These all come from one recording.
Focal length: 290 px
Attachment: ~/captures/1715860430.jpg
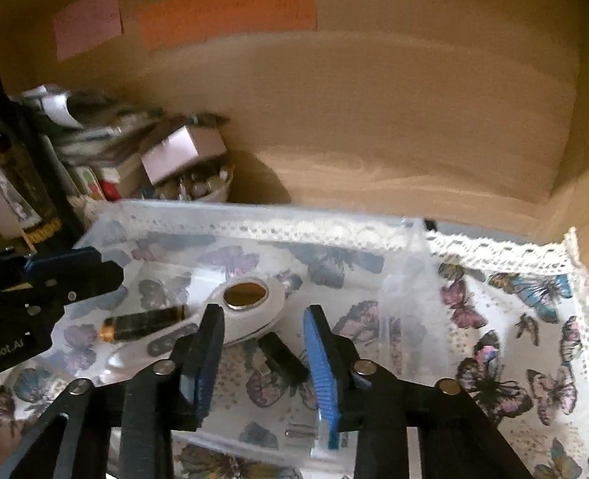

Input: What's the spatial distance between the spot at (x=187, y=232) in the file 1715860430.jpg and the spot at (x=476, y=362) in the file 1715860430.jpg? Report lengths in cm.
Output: Approximately 29.9 centimeters.
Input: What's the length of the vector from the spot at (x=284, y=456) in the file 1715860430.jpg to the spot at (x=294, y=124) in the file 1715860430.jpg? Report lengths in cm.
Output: Approximately 30.6 centimeters.
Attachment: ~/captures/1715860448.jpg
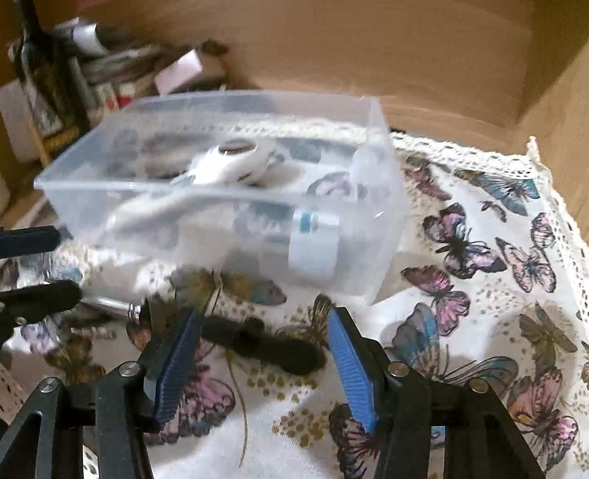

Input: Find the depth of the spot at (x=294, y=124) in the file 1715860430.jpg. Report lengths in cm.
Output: Approximately 30.1 centimeters.
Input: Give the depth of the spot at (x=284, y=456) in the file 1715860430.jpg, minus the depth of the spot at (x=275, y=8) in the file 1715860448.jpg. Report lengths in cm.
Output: -14.3 centimeters.
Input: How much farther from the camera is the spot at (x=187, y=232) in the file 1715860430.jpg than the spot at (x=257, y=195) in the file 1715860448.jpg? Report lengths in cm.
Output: 15.7 centimeters.
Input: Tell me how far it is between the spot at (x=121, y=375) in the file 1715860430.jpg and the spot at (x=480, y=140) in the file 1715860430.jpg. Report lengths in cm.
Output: Approximately 40.1 centimeters.
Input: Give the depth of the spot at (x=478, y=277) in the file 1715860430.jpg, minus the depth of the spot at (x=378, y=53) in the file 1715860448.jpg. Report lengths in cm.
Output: -6.1 centimeters.
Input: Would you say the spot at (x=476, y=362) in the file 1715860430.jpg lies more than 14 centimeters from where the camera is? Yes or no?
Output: Yes.
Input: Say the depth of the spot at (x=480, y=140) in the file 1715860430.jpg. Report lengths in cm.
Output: Approximately 25.7 centimeters.
